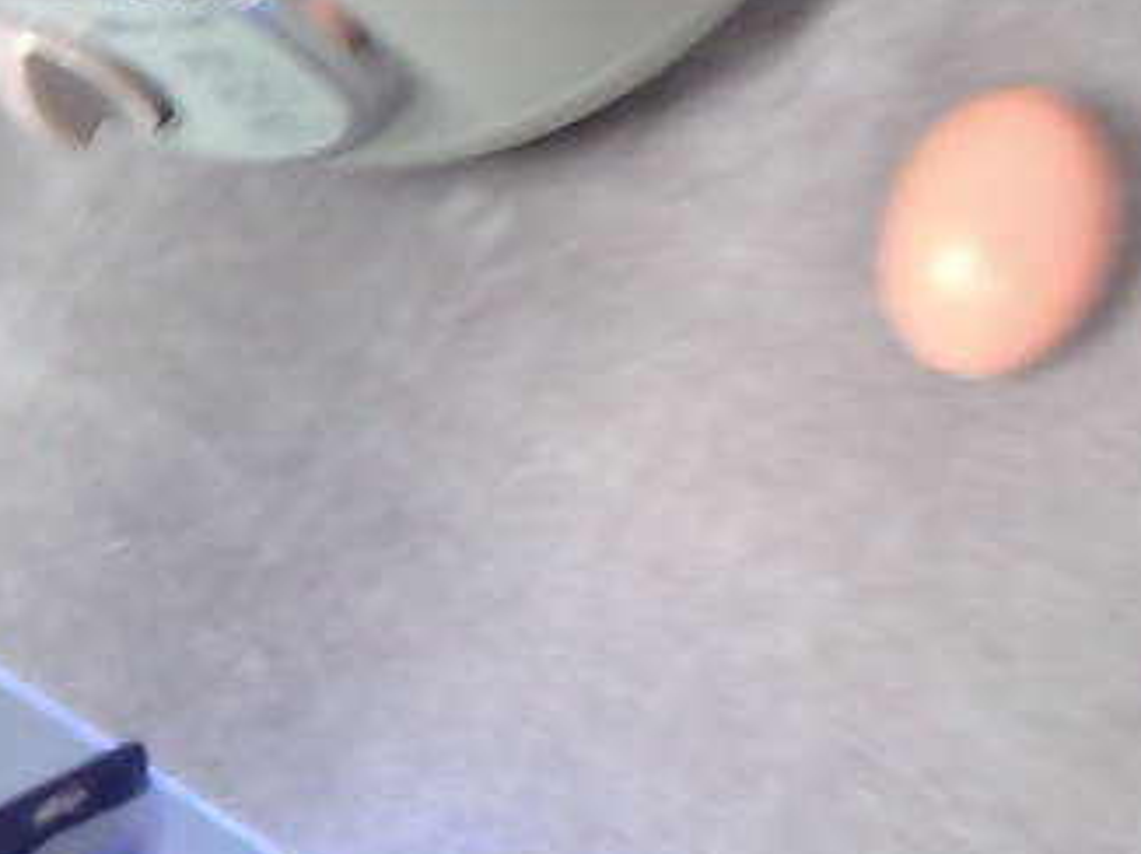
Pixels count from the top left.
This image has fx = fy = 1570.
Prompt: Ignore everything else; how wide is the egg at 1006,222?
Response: Looks like 1.8 inches.

